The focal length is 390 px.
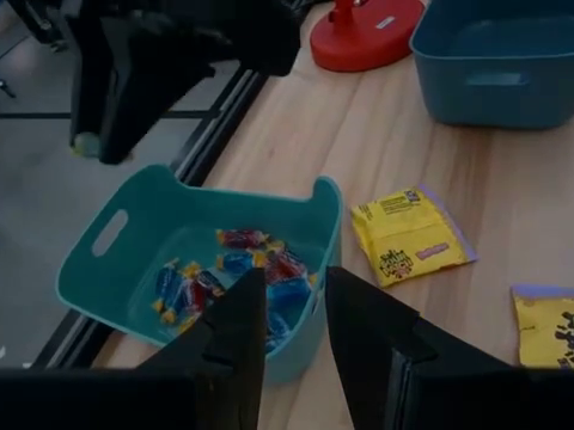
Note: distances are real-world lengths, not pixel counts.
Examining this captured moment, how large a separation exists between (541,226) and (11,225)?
92.77 inches

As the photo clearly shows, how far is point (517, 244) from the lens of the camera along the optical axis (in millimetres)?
291

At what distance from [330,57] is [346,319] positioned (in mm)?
460

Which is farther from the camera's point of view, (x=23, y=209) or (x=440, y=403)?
(x=23, y=209)

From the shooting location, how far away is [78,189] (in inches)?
78.64

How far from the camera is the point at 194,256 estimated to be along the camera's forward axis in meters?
0.357

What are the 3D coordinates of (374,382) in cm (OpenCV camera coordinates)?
(1.6, 3.1, 7.3)

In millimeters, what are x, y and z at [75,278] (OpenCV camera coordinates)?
(-166, 50, 290)

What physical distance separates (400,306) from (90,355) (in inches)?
12.52

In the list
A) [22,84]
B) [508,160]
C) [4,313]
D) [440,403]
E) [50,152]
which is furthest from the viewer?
[22,84]

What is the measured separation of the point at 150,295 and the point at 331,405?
0.181 m

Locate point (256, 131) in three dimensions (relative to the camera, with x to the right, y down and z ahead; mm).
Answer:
(-37, -99, 463)

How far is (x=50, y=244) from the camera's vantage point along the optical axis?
177.2 centimetres

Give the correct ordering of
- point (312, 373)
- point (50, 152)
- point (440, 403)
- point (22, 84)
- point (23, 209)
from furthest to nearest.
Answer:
1. point (22, 84)
2. point (50, 152)
3. point (23, 209)
4. point (312, 373)
5. point (440, 403)

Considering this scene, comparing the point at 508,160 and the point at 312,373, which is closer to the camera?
the point at 312,373

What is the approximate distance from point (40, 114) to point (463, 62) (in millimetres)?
3224

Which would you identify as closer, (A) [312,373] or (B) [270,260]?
(A) [312,373]

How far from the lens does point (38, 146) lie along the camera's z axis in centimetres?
244.6

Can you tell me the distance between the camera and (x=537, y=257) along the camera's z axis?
0.281 m

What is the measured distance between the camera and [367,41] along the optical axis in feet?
1.556

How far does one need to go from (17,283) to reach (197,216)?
175.2 centimetres

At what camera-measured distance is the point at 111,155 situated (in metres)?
0.207

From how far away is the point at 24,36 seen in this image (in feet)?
12.788
